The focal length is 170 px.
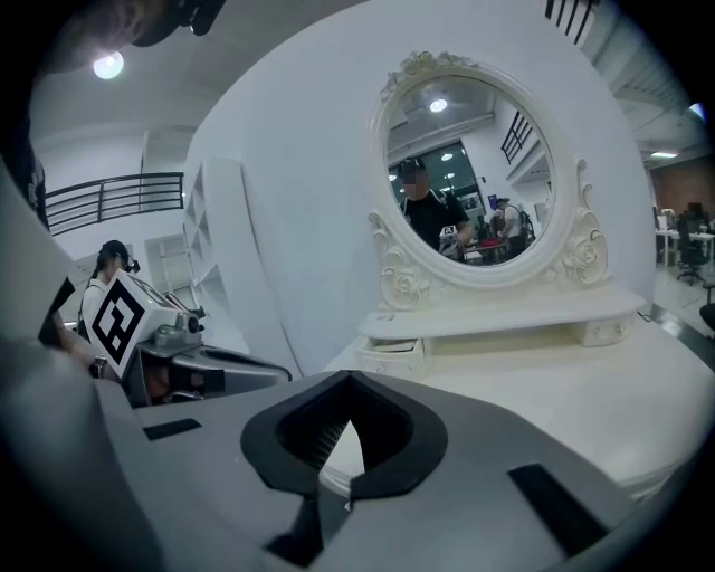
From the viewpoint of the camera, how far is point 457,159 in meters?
0.361

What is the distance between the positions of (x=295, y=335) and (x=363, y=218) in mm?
736

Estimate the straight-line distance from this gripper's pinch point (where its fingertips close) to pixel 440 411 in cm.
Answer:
6.5

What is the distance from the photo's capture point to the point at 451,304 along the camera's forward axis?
0.433 meters

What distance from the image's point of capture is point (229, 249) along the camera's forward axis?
753 mm

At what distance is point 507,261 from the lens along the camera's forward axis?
0.349 meters

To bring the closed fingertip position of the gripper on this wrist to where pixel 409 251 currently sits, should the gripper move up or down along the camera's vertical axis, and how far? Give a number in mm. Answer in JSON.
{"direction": "up", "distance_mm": 150}

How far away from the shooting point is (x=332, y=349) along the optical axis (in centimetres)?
78.9

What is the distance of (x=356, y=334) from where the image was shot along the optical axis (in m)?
0.686

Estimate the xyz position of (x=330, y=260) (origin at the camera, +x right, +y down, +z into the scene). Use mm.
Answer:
(-106, -104, 658)

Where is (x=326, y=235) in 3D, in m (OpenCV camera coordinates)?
(-0.117, -0.203, 0.635)

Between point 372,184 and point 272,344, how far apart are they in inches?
36.54

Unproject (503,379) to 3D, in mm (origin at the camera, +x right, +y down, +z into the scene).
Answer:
(284, 179, 241)

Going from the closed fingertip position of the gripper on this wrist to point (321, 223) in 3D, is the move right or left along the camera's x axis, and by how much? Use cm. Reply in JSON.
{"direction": "left", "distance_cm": 13.4}

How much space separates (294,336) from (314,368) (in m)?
0.218

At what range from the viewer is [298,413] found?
0.198 feet

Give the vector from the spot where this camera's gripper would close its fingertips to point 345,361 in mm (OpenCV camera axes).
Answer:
(-28, 180, 396)

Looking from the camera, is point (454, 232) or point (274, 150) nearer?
point (454, 232)

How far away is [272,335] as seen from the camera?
88.8 cm

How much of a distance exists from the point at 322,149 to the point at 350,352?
766 millimetres

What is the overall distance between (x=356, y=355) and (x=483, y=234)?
1.532 feet

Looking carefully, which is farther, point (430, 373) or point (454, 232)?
point (454, 232)

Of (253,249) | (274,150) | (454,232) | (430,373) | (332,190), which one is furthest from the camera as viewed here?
(253,249)

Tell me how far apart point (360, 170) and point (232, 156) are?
1.080m

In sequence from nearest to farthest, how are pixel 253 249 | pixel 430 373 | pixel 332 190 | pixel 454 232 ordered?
pixel 430 373
pixel 454 232
pixel 332 190
pixel 253 249

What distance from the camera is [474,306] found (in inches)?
15.71

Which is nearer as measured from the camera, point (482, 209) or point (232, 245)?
point (482, 209)
